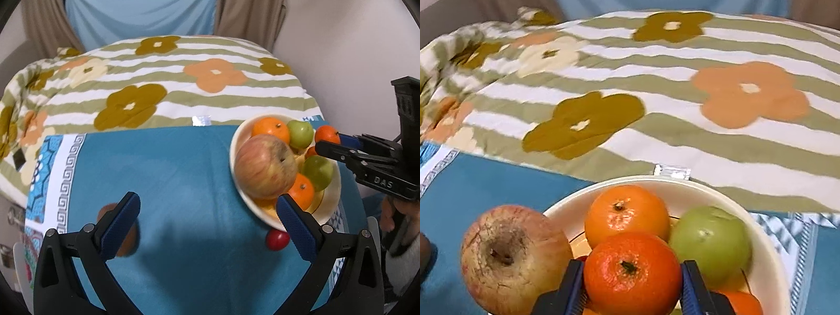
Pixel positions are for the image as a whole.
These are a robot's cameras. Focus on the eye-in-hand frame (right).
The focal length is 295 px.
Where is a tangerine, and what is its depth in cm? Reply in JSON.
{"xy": [632, 278], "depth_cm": 10.1}
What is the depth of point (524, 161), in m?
0.629
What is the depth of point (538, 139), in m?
0.680
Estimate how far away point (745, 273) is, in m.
0.187
